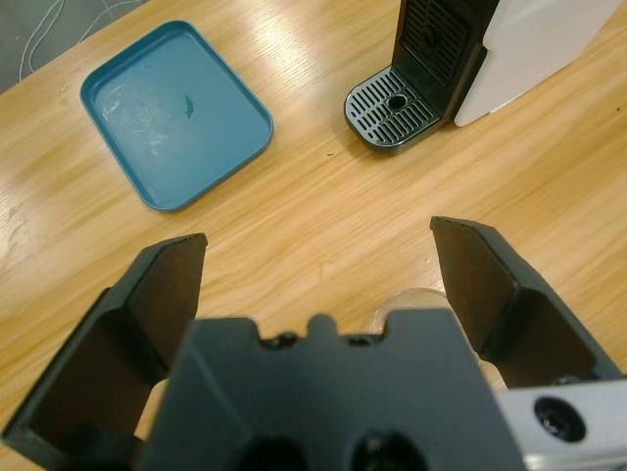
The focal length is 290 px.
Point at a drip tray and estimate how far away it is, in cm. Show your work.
Location: (388, 113)
Edge pixels: (361, 137), (413, 88)
Size in the image = sqrt((413 - 361)**2 + (137 - 88)**2) = 71 px
True size ~ 7.6 cm
Depth = focal length * true size / size in the image = 290 * 7.6 / 71 = 31.0 cm
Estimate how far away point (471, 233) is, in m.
0.094
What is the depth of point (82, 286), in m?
0.313
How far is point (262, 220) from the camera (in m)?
0.312
